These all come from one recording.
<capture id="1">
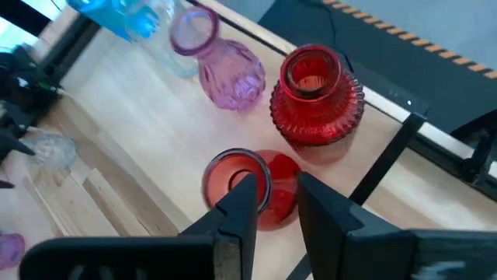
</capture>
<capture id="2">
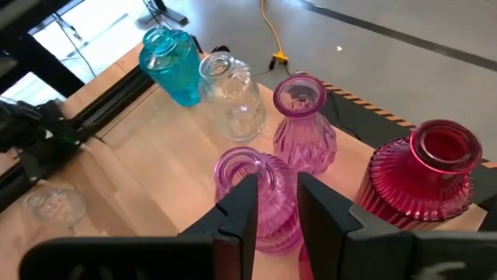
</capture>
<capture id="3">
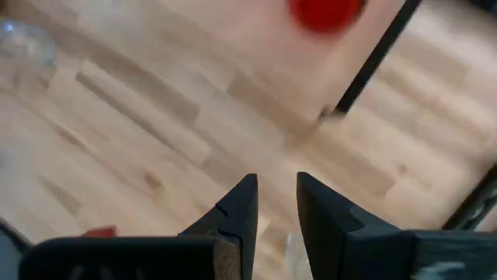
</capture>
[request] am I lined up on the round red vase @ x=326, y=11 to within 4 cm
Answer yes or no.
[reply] no
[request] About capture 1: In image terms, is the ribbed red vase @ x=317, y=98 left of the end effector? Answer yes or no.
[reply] no
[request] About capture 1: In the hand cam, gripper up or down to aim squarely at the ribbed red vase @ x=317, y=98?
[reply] That's a move up.
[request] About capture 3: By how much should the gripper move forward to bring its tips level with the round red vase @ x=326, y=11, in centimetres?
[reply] Around 13.3 cm forward.
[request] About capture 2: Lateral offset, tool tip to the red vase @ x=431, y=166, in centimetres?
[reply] Probably 7.7 cm to the right.
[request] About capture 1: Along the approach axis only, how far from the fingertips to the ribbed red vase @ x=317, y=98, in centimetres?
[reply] Roughly 2.4 cm ahead of the tips.
